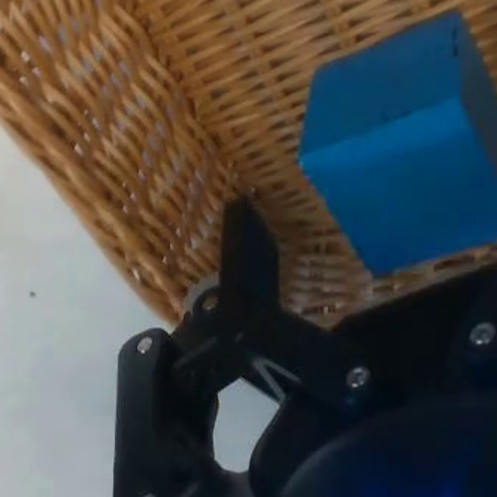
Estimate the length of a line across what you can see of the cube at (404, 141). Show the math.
Physical span ≈ 6.9 cm
Edge pixels: (364, 49), (453, 254)
Apparent span = √((453 - 364)² + (254 - 49)²) = 223 px
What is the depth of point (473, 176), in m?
0.250
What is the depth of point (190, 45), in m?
0.294
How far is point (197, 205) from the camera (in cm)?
31.7
